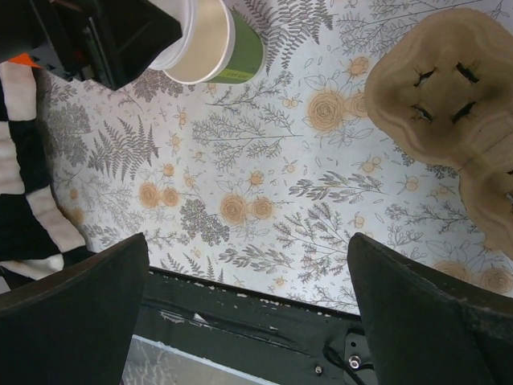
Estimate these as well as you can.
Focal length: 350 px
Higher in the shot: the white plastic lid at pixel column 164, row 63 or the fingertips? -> The white plastic lid at pixel column 164, row 63 is higher in the shot.
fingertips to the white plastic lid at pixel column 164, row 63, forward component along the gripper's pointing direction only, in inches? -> That'd be 8.2 in.
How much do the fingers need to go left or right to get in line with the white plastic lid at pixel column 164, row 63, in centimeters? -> That's 7.5 cm to the left.
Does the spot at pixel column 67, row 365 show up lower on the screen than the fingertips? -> Yes.
